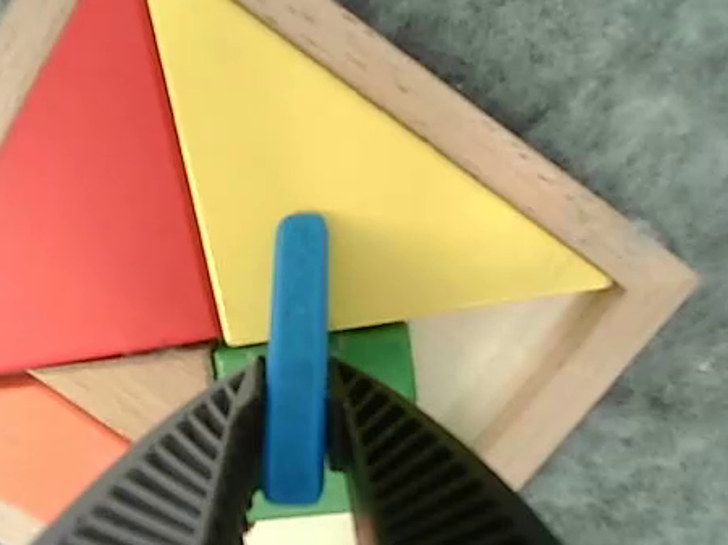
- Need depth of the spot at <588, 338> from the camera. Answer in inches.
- 5.2in
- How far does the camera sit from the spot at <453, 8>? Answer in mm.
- 127mm
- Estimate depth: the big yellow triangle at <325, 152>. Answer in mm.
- 123mm
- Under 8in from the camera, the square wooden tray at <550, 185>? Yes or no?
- Yes
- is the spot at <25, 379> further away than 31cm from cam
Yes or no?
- No
